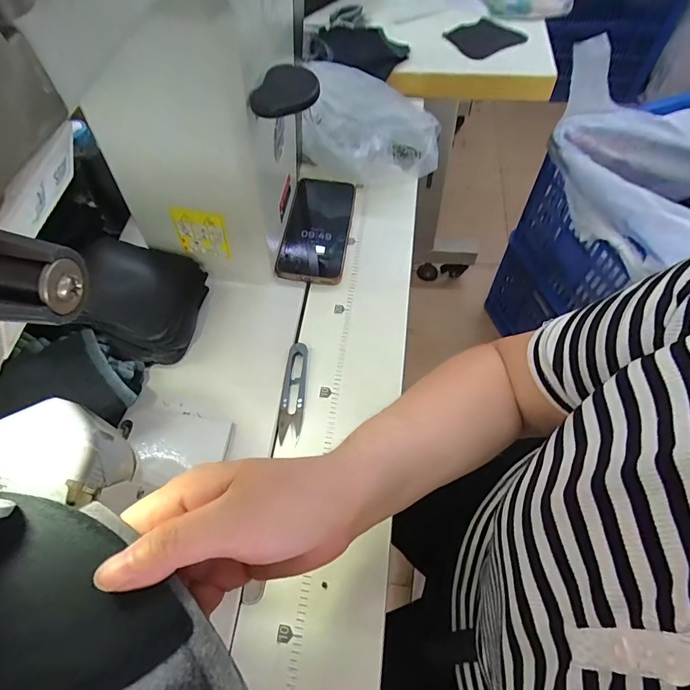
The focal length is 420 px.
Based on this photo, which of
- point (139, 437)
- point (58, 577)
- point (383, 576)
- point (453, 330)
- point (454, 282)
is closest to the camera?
point (58, 577)

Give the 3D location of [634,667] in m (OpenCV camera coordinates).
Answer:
(0.118, 0.131, 0.170)

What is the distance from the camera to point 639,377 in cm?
20.9

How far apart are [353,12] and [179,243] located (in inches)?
22.47

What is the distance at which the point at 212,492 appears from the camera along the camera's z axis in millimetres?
189

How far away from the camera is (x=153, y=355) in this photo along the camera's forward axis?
0.404 metres

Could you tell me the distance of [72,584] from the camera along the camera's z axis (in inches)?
6.78

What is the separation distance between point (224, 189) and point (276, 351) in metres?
0.162

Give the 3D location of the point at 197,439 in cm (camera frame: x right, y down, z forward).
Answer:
(-13.4, 8.6, 37.9)

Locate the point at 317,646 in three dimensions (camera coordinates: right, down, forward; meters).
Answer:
(-0.021, 0.227, 0.313)

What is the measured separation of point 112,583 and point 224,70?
0.295 meters

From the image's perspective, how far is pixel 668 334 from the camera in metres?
0.213

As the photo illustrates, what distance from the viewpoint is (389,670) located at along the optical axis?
0.442m

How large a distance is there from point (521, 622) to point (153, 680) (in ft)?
0.578

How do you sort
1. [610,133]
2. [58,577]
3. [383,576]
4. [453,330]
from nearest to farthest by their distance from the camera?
1. [58,577]
2. [383,576]
3. [610,133]
4. [453,330]

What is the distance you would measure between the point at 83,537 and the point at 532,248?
1.045m

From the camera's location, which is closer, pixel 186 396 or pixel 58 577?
pixel 58 577

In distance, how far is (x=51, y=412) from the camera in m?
0.211

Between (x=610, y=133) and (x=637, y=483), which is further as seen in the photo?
(x=610, y=133)

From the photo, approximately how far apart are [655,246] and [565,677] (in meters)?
0.762

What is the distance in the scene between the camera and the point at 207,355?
1.386 feet

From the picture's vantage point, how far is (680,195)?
3.270 ft

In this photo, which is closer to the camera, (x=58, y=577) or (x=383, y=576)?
(x=58, y=577)
